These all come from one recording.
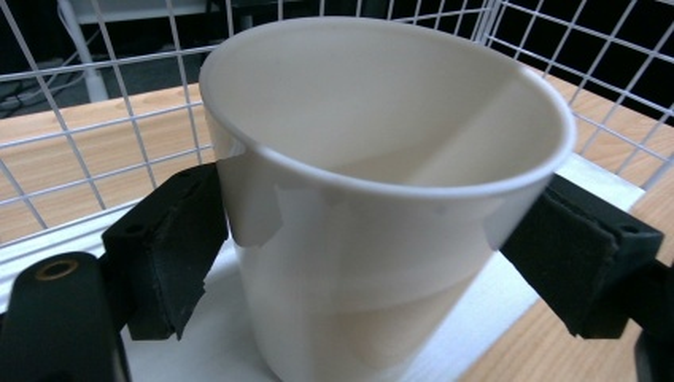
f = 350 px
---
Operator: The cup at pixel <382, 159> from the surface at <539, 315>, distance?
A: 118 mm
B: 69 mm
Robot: A
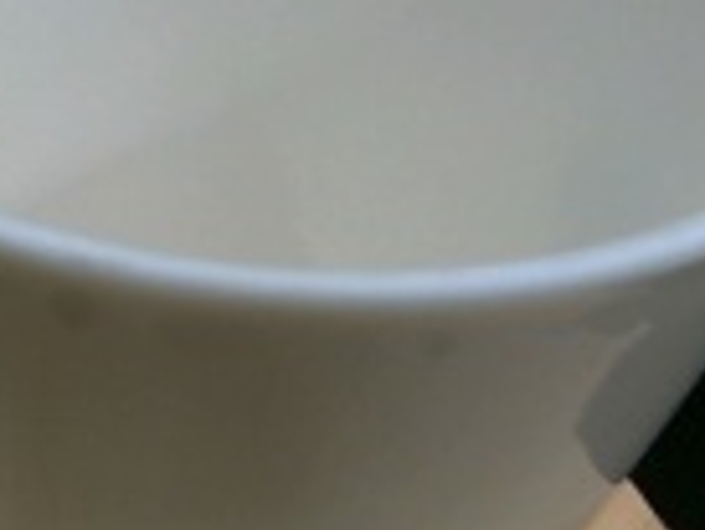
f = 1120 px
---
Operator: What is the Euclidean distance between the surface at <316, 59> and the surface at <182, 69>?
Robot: 15 mm.
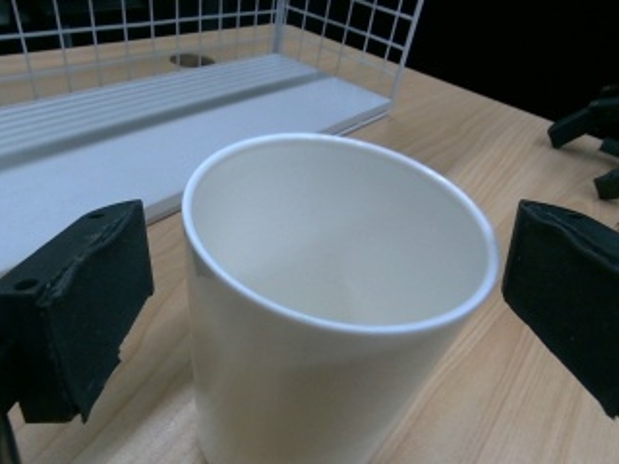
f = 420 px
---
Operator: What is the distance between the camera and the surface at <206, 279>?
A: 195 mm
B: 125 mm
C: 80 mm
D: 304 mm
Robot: C
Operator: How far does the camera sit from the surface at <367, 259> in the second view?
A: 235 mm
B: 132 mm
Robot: B
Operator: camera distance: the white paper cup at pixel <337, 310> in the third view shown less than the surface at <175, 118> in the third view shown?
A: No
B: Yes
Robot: B
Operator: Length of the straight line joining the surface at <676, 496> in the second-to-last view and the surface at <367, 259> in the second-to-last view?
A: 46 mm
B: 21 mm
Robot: A
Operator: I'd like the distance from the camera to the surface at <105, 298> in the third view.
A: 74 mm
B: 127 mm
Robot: A
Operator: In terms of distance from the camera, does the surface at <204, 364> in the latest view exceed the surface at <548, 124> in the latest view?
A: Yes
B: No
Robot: B
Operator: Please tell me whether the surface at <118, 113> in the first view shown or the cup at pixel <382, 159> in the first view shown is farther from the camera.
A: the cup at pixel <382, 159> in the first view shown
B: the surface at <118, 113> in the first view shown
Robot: B
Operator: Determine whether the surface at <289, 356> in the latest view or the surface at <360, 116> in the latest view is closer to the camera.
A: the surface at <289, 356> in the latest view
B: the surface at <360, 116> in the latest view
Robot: A
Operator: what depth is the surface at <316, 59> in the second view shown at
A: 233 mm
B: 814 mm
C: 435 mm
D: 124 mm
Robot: D
